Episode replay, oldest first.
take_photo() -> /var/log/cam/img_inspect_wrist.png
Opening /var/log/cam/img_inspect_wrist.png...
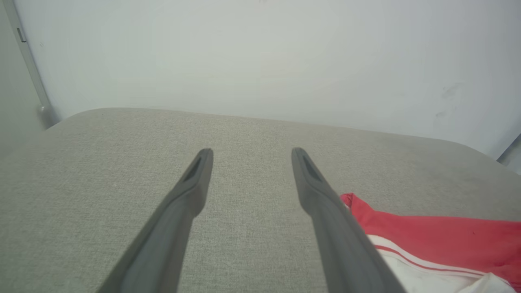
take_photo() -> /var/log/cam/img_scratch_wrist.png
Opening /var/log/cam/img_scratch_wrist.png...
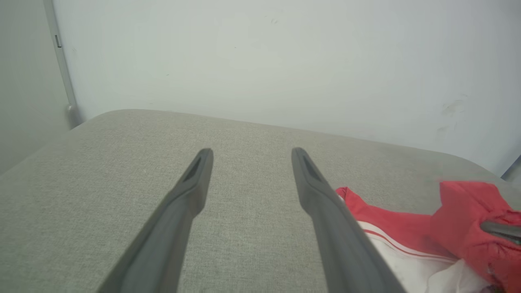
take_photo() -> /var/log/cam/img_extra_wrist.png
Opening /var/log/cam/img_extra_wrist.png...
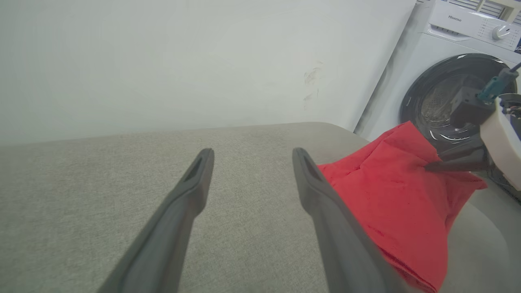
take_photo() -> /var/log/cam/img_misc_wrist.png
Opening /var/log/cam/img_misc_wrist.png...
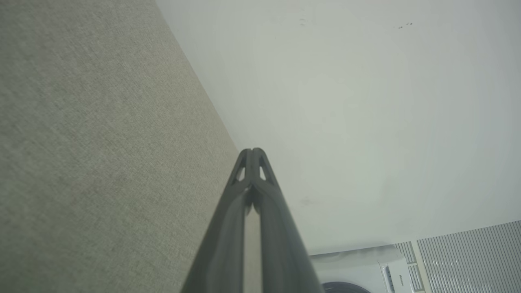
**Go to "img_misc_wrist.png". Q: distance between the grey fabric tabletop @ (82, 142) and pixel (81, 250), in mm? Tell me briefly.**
It comes to 77 mm.

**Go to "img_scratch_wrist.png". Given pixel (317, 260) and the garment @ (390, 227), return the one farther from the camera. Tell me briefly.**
The garment @ (390, 227) lies farther out.

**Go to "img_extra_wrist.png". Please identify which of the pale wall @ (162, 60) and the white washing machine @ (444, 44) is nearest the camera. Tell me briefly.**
It's the pale wall.

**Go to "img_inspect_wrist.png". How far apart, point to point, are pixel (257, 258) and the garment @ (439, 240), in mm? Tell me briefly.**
Estimated: 230 mm.

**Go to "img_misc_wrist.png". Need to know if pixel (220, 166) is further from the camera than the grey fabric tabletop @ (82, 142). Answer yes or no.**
Yes.

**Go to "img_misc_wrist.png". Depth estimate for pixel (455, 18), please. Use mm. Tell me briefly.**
Somewhere near 499 mm.

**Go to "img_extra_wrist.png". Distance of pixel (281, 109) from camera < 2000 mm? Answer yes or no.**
Yes.

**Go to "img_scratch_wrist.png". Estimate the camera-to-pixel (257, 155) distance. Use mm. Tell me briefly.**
378 mm or so.

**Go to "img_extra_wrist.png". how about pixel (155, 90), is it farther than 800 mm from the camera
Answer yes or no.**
No.

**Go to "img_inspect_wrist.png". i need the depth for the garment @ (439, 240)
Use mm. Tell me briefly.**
Depth: 238 mm.

